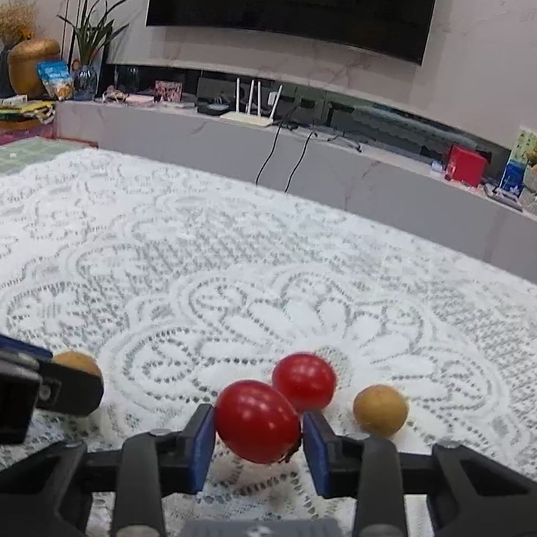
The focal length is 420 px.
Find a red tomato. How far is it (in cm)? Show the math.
Position in the image: (256, 421)
Edges: (227, 387), (286, 457)
Size in the image = √((286 - 227)² + (457 - 387)²) = 92 px
Actual size ≈ 3.2 cm
Distance from the camera = focal length · actual size / size in the image = 420 · 3.2 / 92 = 14.6 cm
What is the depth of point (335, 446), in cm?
10.3
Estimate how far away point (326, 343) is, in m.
0.260
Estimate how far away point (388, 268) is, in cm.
36.9
